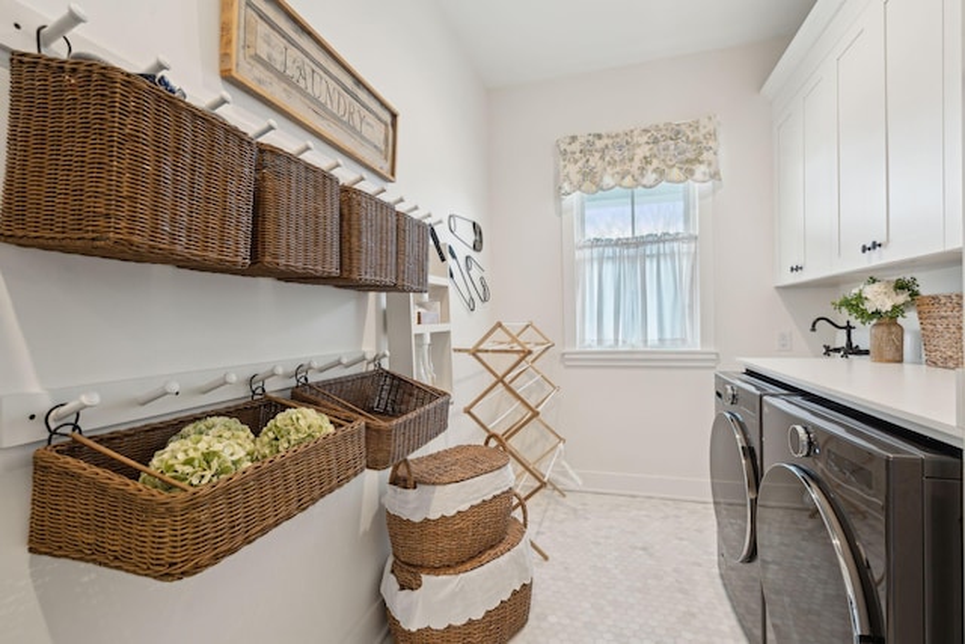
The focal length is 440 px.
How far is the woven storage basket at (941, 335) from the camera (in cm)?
154.2
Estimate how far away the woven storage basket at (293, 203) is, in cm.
89.1
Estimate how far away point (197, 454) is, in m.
0.69
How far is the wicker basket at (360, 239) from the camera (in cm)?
114.4
